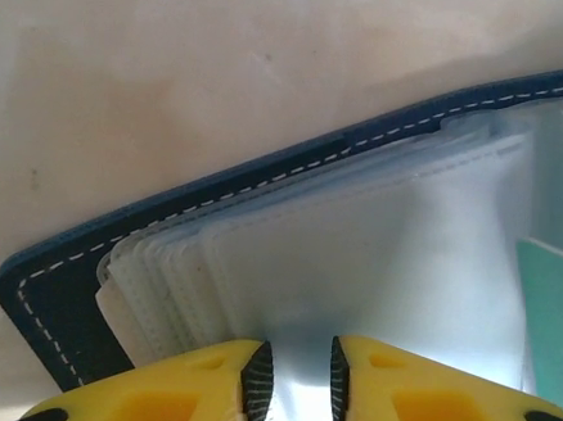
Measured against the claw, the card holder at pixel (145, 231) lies left.
